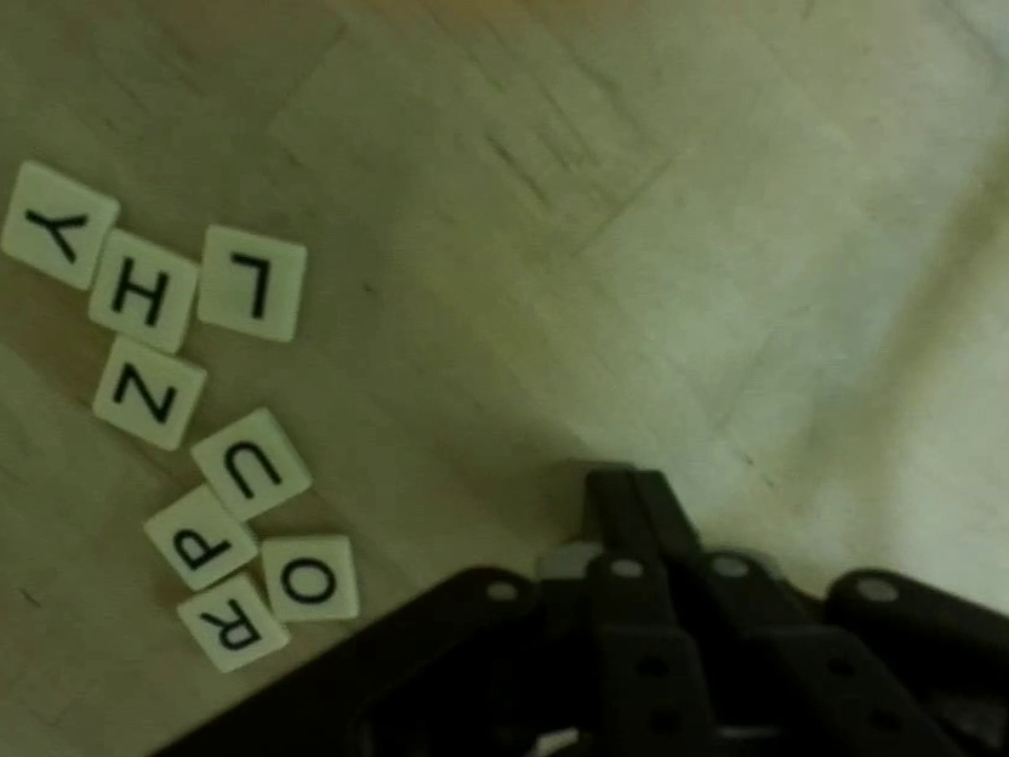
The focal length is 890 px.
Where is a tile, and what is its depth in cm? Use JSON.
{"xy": [62, 216], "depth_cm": 16.7}
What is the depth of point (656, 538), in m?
0.139
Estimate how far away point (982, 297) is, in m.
0.156
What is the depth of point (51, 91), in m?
0.164
